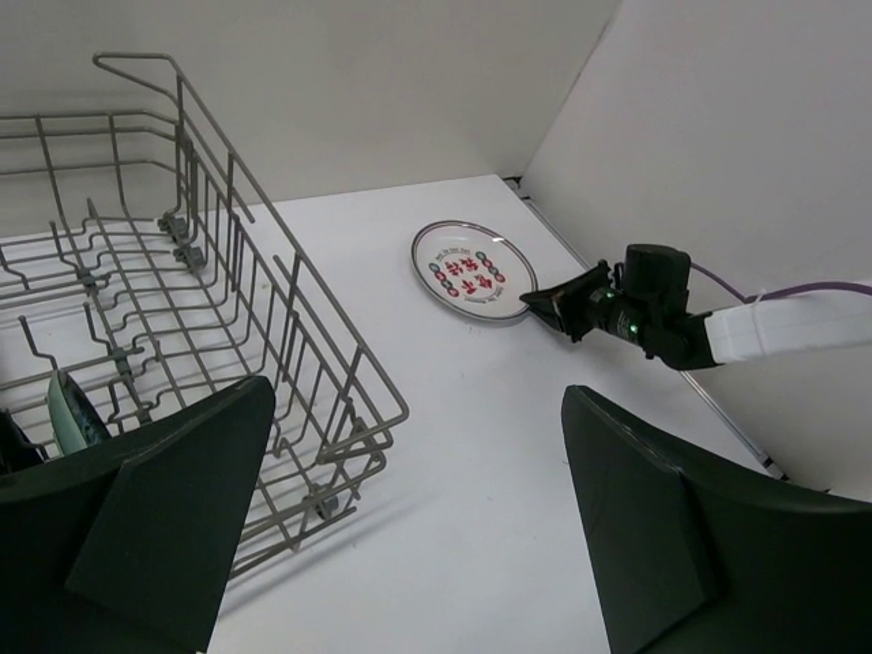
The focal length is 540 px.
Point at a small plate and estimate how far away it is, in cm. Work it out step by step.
Location: (465, 262)
Opposite edges: (416, 237), (518, 295)
Size in the image = sqrt((518 - 416)^2 + (295 - 237)^2) = 117 px
True size ≈ 17.6 cm
Depth = focal length * true size / size in the image = 540 * 17.6 / 117 = 81.2 cm
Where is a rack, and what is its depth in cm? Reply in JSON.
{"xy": [165, 286], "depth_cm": 58.0}
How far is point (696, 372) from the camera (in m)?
0.880
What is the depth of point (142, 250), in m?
0.598
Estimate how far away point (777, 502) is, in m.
0.066
